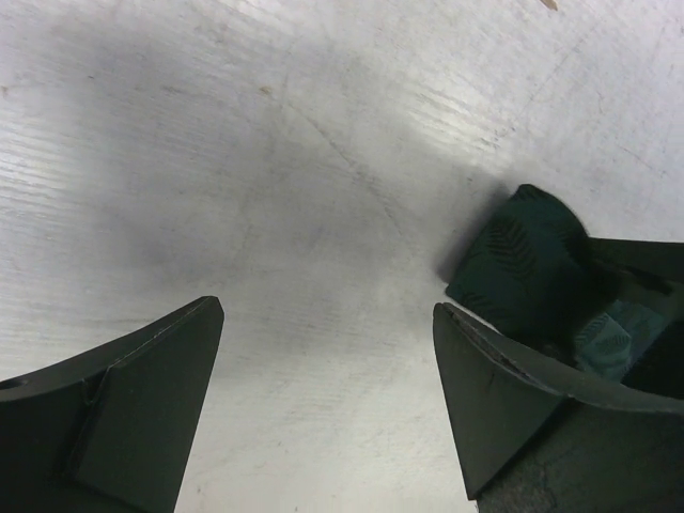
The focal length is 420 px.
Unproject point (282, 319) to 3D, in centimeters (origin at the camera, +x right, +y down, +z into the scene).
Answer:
(-2.6, 2.7, 19.4)

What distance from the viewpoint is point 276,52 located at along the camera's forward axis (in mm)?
142

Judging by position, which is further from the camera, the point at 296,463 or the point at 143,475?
the point at 296,463

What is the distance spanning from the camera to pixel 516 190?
0.212 metres

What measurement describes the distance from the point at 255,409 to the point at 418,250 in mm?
115

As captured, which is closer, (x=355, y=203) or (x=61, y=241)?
(x=61, y=241)

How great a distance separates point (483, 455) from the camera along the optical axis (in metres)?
0.097

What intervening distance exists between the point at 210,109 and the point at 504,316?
0.482 feet

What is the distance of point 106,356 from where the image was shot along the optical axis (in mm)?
90

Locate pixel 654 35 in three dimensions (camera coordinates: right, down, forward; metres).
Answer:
(0.152, -0.109, 0.200)

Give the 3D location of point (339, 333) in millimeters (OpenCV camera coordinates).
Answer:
(0, 36, 211)

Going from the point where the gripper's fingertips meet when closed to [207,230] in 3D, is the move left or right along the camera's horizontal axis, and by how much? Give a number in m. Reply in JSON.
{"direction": "left", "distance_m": 0.046}

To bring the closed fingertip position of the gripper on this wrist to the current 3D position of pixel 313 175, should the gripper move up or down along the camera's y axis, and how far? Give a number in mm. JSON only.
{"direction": "up", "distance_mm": 51}

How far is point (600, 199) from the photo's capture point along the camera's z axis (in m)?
0.240

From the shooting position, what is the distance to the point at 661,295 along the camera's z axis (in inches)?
5.89

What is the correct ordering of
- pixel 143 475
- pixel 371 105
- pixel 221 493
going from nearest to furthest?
pixel 143 475 < pixel 371 105 < pixel 221 493

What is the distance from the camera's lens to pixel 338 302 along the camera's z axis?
0.202 m

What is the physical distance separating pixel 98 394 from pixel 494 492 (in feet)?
0.273

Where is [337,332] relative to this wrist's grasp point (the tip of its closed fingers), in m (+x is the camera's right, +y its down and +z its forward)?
(0.004, 0.019, 0.061)

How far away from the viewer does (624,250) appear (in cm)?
16.8

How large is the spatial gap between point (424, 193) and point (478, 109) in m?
0.043

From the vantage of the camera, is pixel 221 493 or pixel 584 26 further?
pixel 221 493

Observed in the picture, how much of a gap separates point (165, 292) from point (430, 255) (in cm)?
12.3

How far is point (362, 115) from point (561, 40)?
0.324ft

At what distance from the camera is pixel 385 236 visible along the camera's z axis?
195 mm

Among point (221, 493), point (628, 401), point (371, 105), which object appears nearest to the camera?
point (628, 401)

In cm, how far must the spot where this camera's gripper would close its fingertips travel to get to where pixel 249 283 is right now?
4.5
